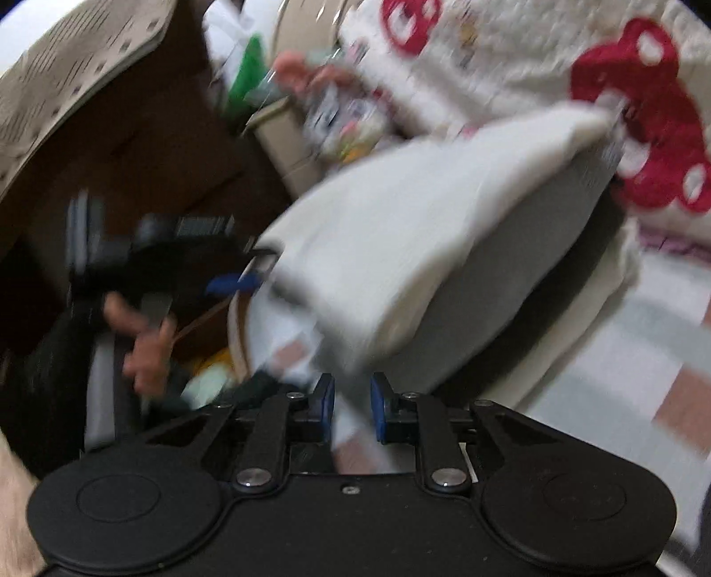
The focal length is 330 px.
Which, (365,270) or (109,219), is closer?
(365,270)

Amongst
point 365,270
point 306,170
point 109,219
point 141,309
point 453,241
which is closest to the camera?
point 453,241

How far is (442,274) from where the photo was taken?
0.521 ft

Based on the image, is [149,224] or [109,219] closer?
[149,224]

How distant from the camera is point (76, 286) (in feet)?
0.568

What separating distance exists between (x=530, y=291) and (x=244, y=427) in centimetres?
20.4

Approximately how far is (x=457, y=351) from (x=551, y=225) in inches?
4.39

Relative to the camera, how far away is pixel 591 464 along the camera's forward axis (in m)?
0.052

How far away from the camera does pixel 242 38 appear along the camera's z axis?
1.911 feet

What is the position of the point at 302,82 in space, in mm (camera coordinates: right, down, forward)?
(-108, -504, 614)

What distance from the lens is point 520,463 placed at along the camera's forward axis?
0.188ft

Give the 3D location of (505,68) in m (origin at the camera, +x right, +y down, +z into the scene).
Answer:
(0.244, -0.377, 0.379)

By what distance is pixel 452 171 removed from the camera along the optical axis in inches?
7.76

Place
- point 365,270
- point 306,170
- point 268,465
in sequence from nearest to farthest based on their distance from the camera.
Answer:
point 268,465
point 365,270
point 306,170

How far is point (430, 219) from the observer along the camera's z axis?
0.562ft

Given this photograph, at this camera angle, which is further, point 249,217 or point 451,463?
point 249,217

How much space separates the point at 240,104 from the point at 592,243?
0.763 metres

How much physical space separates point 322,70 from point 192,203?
15.12 inches

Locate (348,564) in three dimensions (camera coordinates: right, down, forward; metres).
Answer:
(0.000, 0.038, 0.038)

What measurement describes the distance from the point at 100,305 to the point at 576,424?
377 mm

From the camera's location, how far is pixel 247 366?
0.512m

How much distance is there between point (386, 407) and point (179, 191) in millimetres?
556

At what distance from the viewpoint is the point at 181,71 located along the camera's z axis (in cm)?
40.1
